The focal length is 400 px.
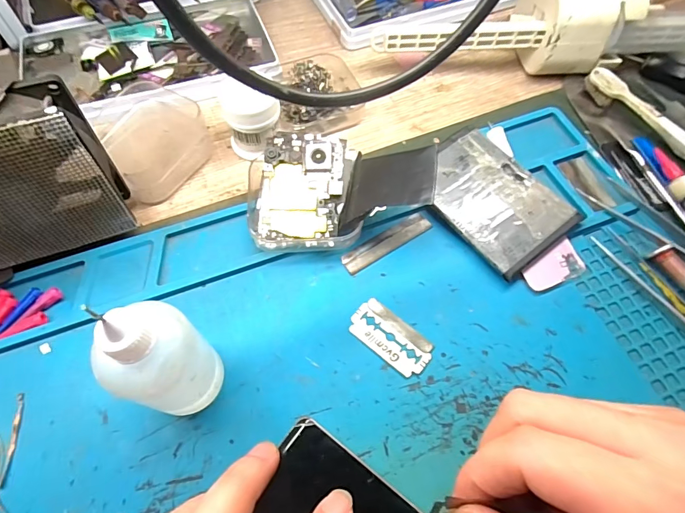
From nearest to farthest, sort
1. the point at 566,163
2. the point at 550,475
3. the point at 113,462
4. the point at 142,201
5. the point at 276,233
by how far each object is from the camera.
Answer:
1. the point at 550,475
2. the point at 113,462
3. the point at 276,233
4. the point at 142,201
5. the point at 566,163

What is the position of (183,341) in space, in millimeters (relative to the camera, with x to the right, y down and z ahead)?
(-57, 31, 141)

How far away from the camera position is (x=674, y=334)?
0.214m

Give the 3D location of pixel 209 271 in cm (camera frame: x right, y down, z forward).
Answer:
(-7.3, 0.9, 21.5)

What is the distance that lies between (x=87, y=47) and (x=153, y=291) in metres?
0.219

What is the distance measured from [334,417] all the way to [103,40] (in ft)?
1.059

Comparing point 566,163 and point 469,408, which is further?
point 566,163

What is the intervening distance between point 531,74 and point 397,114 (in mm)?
109

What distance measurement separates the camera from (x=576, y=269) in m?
0.226

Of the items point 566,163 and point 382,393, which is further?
point 566,163

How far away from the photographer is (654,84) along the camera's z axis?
300mm

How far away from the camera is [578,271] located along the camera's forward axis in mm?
226

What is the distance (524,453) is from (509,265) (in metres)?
0.103

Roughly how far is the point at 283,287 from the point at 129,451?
0.103 meters

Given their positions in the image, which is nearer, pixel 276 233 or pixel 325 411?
pixel 325 411

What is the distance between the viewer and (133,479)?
169 millimetres

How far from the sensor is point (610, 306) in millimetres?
220

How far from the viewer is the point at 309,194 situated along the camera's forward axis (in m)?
0.221

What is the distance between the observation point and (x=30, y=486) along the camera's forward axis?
0.165m

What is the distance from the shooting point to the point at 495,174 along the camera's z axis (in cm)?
24.3

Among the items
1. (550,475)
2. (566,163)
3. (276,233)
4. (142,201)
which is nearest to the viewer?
(550,475)

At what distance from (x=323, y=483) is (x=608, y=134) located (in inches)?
11.00

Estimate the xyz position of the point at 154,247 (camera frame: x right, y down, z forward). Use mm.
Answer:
(-105, -5, 216)
